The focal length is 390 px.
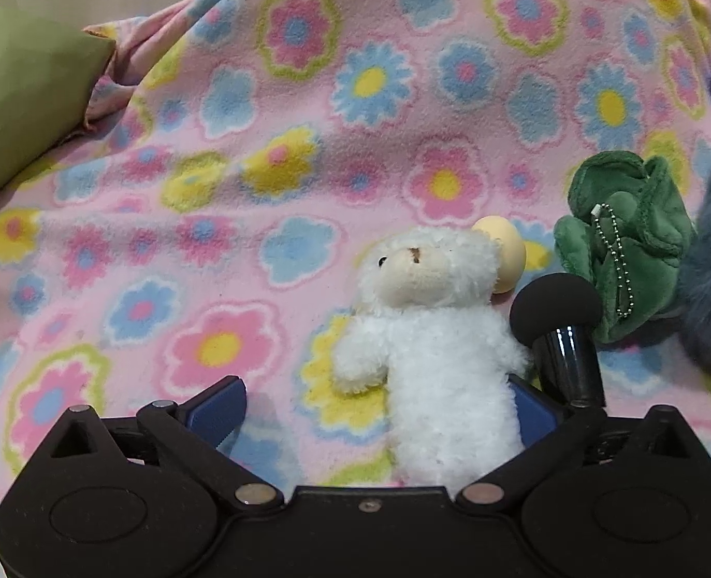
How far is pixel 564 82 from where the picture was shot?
0.749 ft

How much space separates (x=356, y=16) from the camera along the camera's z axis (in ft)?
0.788

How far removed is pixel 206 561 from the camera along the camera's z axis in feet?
0.142

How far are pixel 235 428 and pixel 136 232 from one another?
0.507 feet

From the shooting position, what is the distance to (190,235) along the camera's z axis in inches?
8.87

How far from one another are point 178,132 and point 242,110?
60mm

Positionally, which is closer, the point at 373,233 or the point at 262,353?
the point at 262,353

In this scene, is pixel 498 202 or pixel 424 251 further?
pixel 498 202

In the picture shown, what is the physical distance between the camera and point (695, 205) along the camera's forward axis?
0.216 meters

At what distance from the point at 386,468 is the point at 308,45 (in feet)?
0.922

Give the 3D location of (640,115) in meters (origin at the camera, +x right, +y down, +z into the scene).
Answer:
(0.225, -0.139, 0.222)

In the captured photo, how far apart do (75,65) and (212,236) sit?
252 mm

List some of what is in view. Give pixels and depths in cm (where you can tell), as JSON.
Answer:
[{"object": "floral blanket", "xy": [264, 159], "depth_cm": 25.1}, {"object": "green plush", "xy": [627, 242]}, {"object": "green cushion", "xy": [11, 108]}, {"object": "white plush lamb", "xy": [435, 336], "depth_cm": 12.9}]

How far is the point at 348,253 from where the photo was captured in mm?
223

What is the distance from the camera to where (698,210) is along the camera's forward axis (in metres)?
0.215

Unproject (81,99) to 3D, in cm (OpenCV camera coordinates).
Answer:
(-26.7, -18.1, 26.8)

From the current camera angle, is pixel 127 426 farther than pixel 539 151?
No

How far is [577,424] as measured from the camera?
79 millimetres
